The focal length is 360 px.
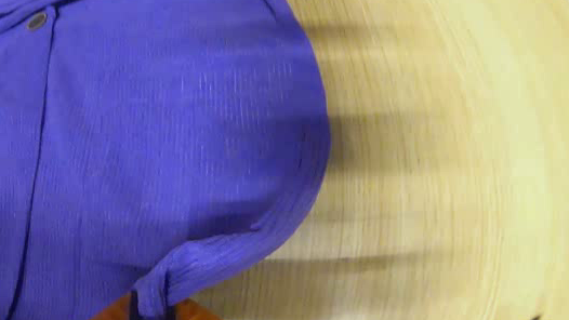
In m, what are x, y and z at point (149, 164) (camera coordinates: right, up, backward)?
(-0.071, -0.003, -0.176)

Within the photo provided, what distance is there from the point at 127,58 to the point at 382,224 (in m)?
0.186

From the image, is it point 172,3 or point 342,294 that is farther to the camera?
point 172,3

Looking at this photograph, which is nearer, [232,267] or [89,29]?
[232,267]

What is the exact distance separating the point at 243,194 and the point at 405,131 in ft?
0.328

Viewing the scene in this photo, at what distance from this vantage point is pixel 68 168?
173 millimetres

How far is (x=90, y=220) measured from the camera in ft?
0.545

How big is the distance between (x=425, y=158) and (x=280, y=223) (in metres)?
0.093

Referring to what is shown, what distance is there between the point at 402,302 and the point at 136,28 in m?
0.246

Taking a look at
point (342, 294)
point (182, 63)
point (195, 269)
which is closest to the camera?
point (195, 269)

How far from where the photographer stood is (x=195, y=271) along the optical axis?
142mm

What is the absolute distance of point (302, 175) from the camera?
0.577ft

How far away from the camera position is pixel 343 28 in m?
0.214

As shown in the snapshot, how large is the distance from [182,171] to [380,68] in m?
0.137

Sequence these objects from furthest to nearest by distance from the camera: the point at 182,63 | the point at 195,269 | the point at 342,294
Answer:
the point at 182,63
the point at 342,294
the point at 195,269

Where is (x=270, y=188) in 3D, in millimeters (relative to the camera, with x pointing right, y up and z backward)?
(-6, -16, -174)

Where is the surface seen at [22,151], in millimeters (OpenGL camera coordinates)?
(-163, 6, -175)

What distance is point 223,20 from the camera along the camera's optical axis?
204mm

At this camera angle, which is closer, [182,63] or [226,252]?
[226,252]

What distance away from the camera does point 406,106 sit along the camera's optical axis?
0.197 meters

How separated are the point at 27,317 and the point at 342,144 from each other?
0.215 meters

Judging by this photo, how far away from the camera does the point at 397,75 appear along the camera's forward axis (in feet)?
0.668

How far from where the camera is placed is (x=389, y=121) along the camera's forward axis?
0.194 meters
